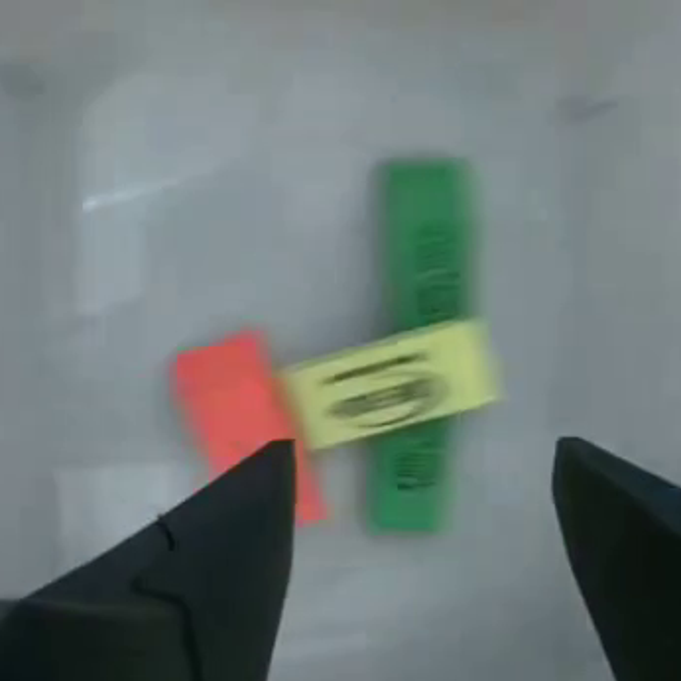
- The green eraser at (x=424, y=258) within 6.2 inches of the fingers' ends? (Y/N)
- Y
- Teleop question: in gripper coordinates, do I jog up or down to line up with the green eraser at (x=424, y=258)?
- up
